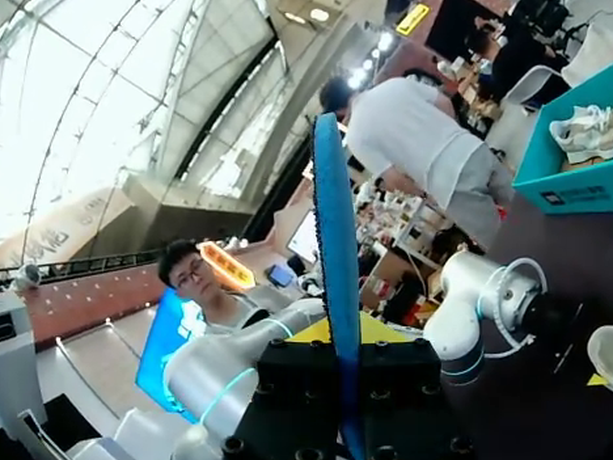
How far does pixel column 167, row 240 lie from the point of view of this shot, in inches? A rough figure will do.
217 inches
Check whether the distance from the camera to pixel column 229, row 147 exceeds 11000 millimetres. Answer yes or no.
no
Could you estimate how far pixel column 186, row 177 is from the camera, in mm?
5763 millimetres
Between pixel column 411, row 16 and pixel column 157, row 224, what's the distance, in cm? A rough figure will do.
686 centimetres
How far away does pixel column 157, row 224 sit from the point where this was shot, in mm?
5093 millimetres
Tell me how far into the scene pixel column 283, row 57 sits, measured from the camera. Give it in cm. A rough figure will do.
585 centimetres
